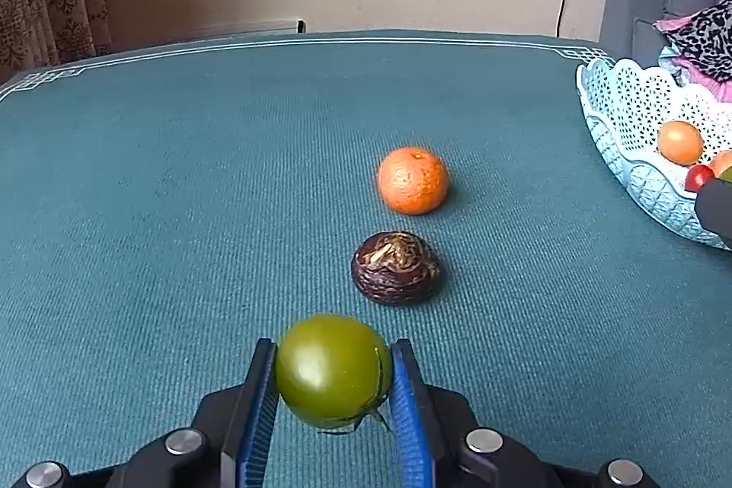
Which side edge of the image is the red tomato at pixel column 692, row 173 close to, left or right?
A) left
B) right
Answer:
B) right
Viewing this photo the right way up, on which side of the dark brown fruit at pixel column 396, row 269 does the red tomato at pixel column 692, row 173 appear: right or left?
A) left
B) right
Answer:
B) right
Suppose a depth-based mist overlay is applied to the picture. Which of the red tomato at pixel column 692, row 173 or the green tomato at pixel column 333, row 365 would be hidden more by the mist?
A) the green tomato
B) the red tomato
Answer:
B) the red tomato
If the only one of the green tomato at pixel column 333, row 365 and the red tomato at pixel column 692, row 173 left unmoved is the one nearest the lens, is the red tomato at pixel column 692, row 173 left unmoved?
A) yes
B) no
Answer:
B) no
